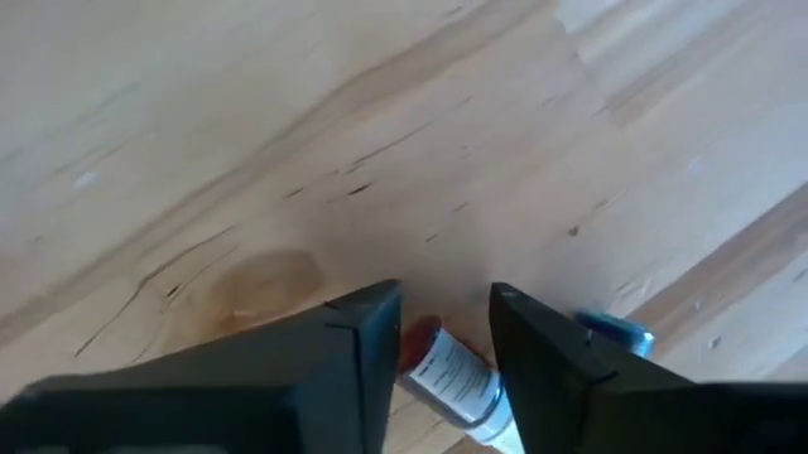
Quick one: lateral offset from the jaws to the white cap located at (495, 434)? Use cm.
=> For the white cap located at (495, 434): 0.9 centimetres to the right.
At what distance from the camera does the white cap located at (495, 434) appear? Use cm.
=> Roughly 9.4 centimetres from the viewpoint.
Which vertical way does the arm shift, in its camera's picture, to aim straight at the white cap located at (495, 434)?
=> Shift down, then it points at the white cap located at (495, 434).
